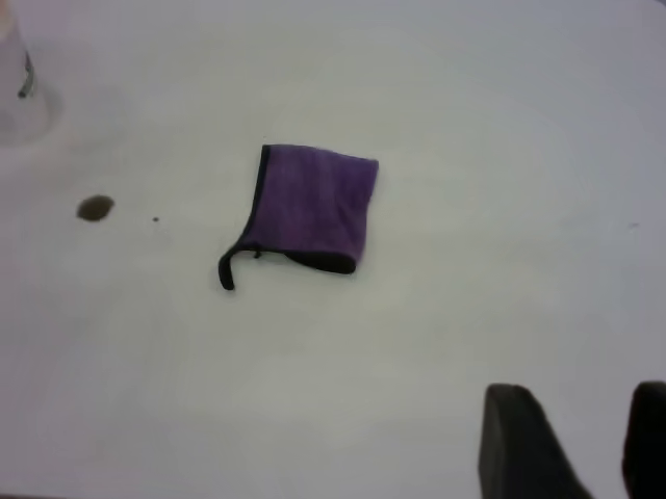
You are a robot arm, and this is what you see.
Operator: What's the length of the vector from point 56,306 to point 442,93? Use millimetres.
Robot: 421
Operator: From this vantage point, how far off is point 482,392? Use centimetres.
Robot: 48.8
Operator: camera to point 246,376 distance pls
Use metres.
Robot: 0.502
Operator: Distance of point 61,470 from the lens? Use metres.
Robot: 0.474
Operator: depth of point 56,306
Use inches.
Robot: 21.3
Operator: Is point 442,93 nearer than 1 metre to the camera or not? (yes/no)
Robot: yes
